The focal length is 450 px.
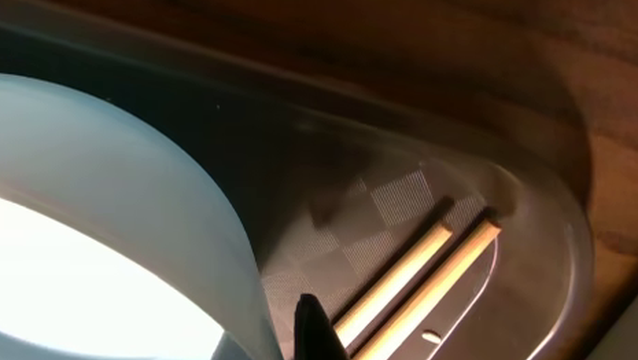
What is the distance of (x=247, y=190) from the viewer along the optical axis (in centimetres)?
10.0

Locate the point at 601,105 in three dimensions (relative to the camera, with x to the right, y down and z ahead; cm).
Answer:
(5.9, -1.6, 9.8)

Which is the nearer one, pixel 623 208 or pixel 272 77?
pixel 272 77

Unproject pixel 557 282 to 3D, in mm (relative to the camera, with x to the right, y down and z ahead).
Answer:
(63, 27, 123)

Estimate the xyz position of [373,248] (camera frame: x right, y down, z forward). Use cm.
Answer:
(1.3, 1.7, 11.3)

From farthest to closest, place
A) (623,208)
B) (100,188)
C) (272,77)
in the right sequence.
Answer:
(623,208)
(272,77)
(100,188)

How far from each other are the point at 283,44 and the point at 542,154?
0.06 m

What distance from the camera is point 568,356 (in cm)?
14.3

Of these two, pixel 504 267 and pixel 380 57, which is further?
pixel 504 267

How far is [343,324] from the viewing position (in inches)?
4.85

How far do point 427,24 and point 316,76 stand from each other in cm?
2.3

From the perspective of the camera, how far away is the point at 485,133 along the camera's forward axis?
3.85 inches

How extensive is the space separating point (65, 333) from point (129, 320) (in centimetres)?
2.0

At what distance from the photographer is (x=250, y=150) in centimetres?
9.5

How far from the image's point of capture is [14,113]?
6.9 cm

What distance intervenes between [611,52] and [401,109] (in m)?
0.04

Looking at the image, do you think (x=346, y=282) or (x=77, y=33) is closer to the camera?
(x=77, y=33)

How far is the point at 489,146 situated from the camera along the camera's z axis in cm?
9.8

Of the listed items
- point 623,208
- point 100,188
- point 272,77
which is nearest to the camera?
point 100,188

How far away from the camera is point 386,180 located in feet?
0.33

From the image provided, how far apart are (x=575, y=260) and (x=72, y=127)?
0.12m

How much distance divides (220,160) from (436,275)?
6.3 centimetres

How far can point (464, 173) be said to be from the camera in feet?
0.33
